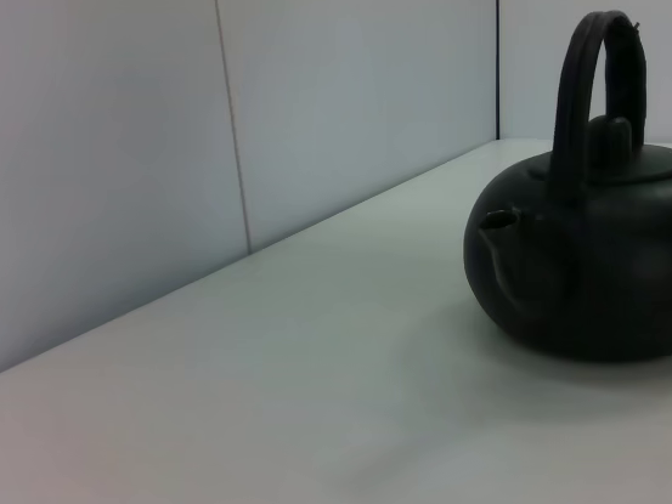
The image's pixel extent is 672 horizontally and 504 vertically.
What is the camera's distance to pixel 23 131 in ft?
1.332

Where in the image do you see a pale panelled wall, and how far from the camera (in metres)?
(195, 124), 0.500 metres

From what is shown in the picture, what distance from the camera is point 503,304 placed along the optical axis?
0.352 m

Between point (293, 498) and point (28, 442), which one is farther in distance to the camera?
point (28, 442)

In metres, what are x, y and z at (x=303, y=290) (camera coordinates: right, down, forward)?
(-0.021, 0.025, 0.476)

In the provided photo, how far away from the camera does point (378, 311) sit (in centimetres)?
43.4

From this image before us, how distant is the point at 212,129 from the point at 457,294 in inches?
8.06

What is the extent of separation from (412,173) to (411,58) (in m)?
0.108

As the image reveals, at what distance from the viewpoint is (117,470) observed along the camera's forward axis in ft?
1.007

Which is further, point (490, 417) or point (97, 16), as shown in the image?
point (97, 16)

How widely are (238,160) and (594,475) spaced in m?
0.345

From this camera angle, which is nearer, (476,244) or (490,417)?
(490,417)

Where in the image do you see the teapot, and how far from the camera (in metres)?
(602, 271), 0.317 metres

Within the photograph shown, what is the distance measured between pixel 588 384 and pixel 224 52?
0.326 metres

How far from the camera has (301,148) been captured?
59.2 cm

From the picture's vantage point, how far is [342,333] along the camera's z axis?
0.410 m

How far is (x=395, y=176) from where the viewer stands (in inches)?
27.79

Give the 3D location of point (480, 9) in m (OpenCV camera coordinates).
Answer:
(0.152, -0.255, 0.786)

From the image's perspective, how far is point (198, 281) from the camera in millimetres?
510

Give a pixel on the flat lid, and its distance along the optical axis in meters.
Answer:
(631,162), 0.343 meters
